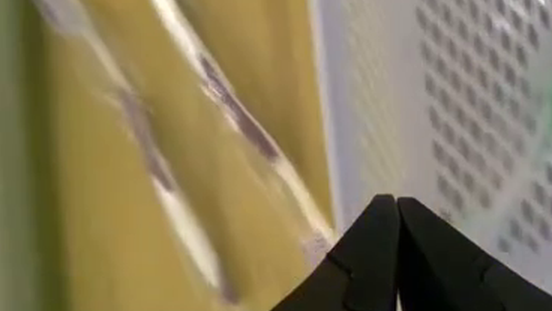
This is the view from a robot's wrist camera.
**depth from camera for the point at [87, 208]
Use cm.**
Approximately 27.8 cm

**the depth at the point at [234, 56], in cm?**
Approximately 24.5 cm

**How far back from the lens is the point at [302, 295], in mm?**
Approximately 65 mm

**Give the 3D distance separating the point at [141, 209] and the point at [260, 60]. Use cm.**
Approximately 9.9 cm

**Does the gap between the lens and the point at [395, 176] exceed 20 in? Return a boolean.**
False

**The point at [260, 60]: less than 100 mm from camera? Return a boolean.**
False

